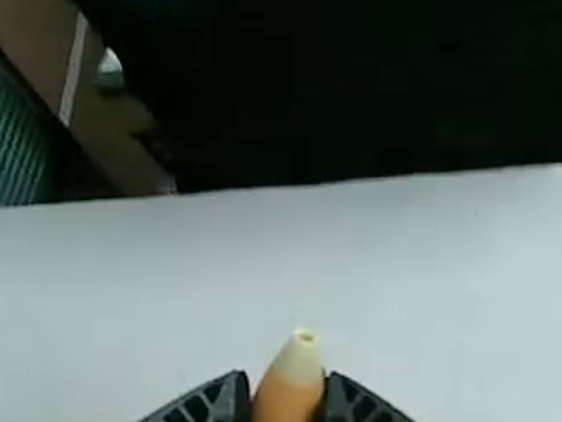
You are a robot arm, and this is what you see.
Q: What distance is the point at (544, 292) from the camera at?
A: ~16.4 inches
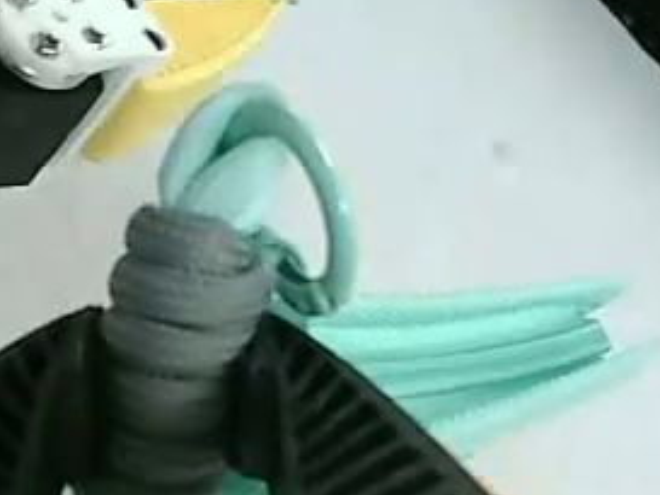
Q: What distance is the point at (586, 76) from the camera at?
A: ~19.5 inches
